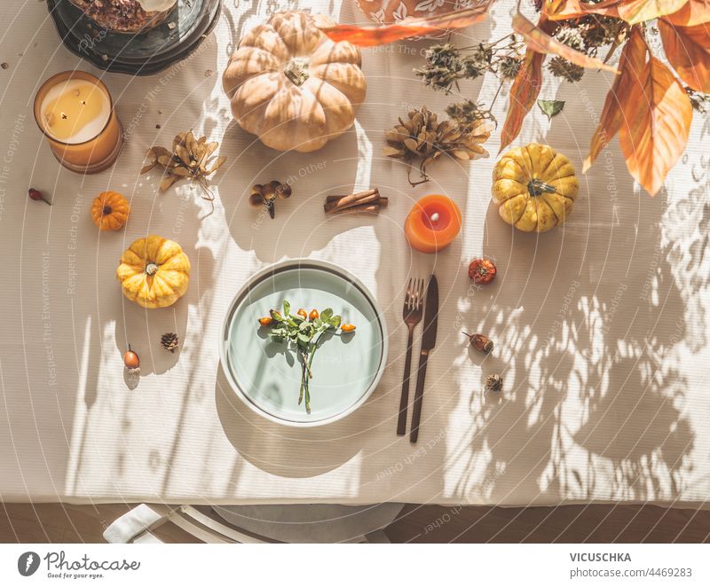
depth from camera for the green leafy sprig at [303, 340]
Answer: Depth: 125 centimeters.
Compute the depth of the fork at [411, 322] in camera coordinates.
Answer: Approximately 129 centimeters.
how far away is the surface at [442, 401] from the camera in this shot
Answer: About 129 centimeters from the camera.
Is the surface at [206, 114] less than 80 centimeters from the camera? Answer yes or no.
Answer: no
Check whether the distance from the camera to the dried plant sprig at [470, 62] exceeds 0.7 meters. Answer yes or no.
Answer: yes
